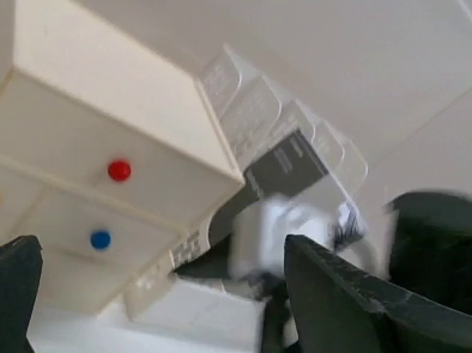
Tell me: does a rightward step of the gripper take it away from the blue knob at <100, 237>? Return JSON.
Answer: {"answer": true}
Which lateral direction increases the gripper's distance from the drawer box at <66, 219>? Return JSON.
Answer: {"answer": "right"}
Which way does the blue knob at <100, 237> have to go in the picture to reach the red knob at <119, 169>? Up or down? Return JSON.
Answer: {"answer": "up"}
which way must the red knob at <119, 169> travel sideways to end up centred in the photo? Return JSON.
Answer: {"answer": "right"}
